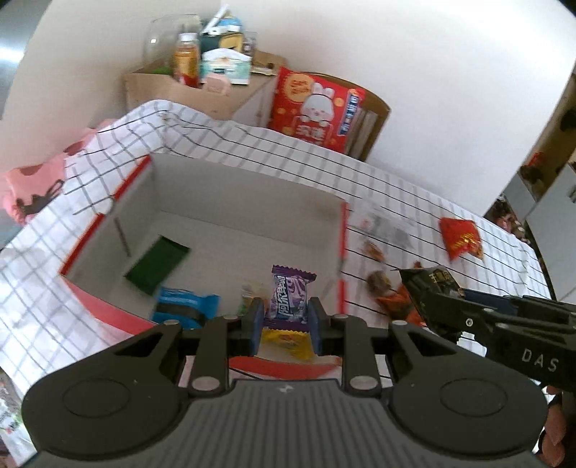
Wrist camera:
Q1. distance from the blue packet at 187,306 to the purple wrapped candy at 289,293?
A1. 168 mm.

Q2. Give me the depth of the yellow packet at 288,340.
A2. 287 mm.

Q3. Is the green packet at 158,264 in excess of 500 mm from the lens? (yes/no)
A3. No.

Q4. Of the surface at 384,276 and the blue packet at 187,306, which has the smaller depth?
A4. The blue packet at 187,306.

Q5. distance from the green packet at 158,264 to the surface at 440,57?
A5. 1194 mm.

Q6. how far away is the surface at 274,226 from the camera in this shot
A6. 386 mm.

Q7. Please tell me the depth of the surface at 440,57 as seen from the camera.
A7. 768 mm.

